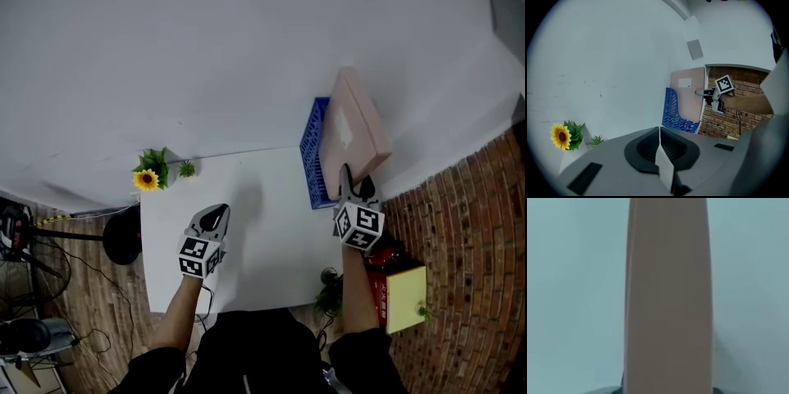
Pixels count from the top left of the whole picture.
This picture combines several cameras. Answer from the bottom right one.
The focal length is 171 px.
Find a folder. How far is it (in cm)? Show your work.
Position in the image: (668, 350)
Edges: (624, 368), (712, 368)
Apparent size = 712 − 624 = 88 px
Physical size ≈ 3.8 cm
Depth = focal length × physical size ÷ apparent size = 171 × 3.8 ÷ 88 = 7.4 cm
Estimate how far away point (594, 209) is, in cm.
33.3
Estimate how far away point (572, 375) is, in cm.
29.8
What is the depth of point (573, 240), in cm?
32.7
